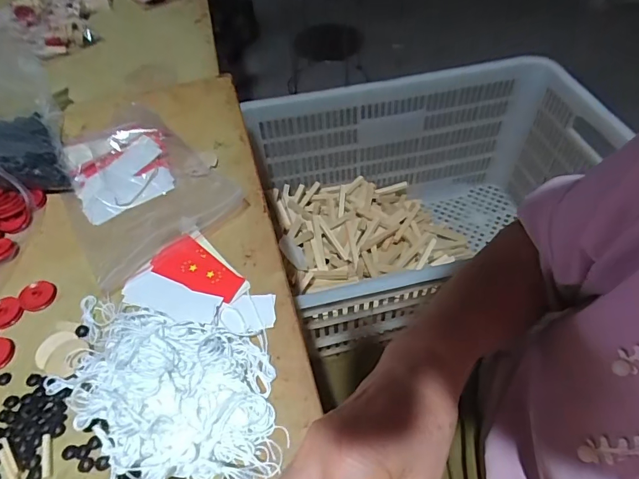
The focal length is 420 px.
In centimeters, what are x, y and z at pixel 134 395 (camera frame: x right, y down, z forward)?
(-13.1, 11.1, 30.7)

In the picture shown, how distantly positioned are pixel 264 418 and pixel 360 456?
0.139m

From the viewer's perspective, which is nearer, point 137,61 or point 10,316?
point 10,316

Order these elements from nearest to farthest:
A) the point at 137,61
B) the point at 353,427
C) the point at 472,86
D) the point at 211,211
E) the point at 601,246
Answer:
the point at 353,427, the point at 601,246, the point at 211,211, the point at 137,61, the point at 472,86

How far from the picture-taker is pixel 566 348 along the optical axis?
287mm

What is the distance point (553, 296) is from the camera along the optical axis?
335 mm

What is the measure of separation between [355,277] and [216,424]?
464mm

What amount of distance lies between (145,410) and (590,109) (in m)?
0.755

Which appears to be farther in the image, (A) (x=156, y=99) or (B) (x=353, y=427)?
(A) (x=156, y=99)

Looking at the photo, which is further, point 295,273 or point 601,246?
point 295,273

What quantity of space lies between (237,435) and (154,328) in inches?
4.42

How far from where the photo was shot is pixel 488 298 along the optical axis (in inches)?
13.65

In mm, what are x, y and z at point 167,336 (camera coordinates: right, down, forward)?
(-121, 77, 344)

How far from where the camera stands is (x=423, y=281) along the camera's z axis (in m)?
0.486

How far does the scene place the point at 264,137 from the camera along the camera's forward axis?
2.435ft

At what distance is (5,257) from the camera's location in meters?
0.422

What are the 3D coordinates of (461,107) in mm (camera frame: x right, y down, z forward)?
(264, -245, 762)

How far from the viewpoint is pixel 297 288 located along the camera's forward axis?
0.717 m

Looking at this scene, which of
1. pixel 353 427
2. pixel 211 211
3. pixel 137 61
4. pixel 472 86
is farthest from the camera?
pixel 472 86

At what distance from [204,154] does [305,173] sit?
0.364 meters

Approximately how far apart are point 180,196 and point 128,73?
28.0 centimetres

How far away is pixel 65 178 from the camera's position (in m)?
0.458

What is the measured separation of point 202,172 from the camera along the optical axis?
0.460 meters
